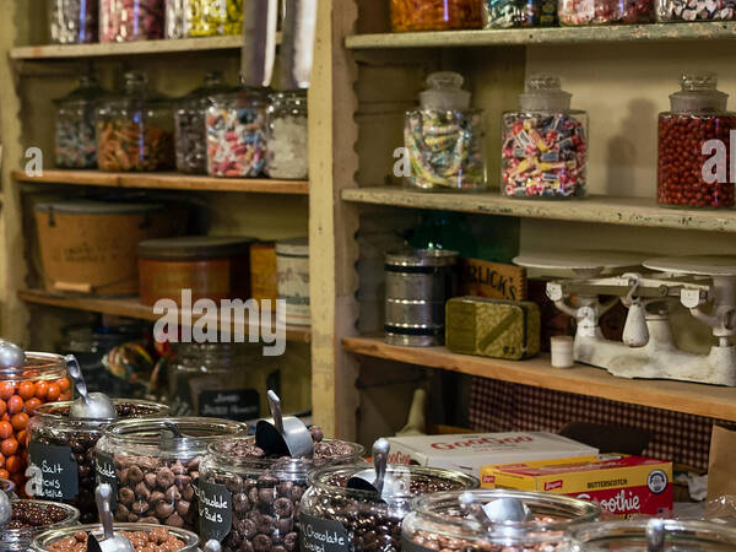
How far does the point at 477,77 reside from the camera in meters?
3.95

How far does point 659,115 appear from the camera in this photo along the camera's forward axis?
3276 millimetres

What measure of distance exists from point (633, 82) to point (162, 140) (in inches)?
59.8

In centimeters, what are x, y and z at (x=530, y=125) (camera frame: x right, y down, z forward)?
(34, -32, 341)

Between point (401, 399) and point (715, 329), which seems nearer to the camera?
point (715, 329)

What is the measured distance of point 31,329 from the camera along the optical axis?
194 inches

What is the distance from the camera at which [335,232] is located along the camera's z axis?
150 inches

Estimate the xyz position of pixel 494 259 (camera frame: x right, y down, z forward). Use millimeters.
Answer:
(304, -38, 3842)

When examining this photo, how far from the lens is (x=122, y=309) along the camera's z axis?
448 cm

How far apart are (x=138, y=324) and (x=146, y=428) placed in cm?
272

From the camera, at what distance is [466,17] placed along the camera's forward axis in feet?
12.1

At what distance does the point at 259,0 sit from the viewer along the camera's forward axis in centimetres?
118

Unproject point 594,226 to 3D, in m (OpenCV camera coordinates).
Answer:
(0.52, -0.11, 3.70)

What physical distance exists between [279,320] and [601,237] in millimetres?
864

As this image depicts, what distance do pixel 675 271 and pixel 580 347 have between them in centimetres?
31

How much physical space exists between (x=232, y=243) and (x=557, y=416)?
43.9 inches

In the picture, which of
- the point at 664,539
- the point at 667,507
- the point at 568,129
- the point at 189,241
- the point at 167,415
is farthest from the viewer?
the point at 189,241

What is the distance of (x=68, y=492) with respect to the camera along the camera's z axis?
2.07m

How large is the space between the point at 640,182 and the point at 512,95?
0.44 metres

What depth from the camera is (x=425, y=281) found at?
3686 millimetres

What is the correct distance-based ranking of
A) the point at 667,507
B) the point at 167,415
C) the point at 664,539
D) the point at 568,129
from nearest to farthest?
the point at 664,539, the point at 167,415, the point at 667,507, the point at 568,129

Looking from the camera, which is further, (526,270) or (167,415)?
(526,270)

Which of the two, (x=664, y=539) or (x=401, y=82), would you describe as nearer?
(x=664, y=539)
